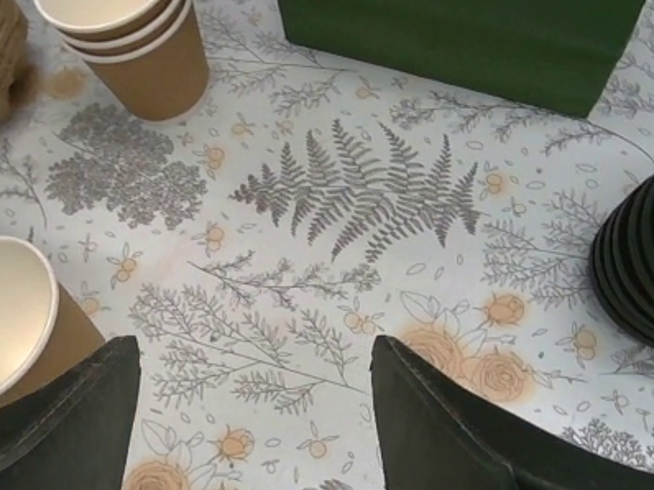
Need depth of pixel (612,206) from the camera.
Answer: The depth is 0.400 meters.
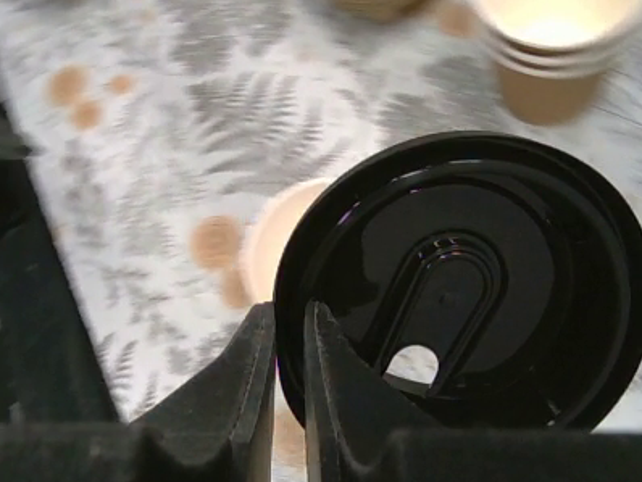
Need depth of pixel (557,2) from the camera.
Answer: The depth is 0.332 meters.
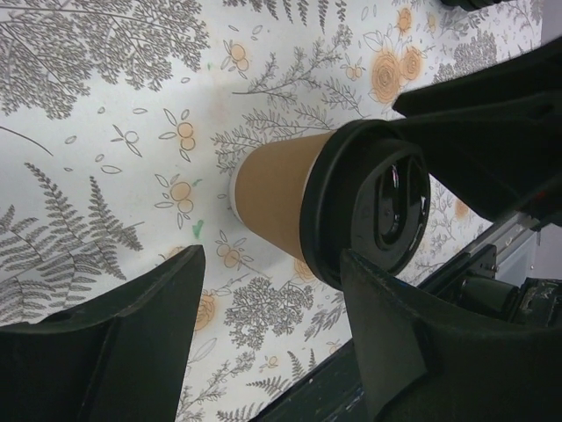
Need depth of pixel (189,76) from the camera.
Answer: The depth is 0.201 meters.
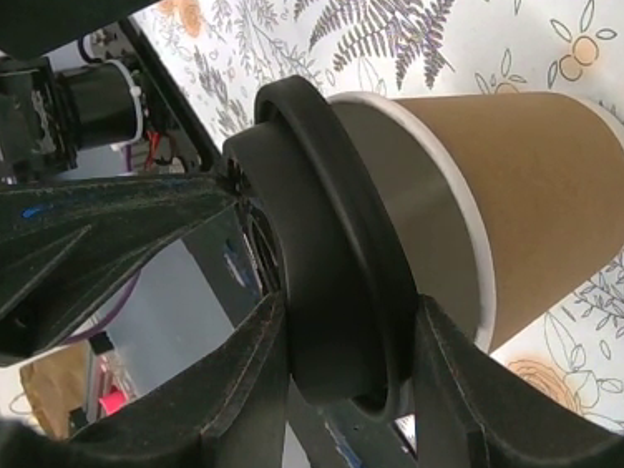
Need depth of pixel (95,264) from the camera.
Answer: The depth is 0.188 meters.
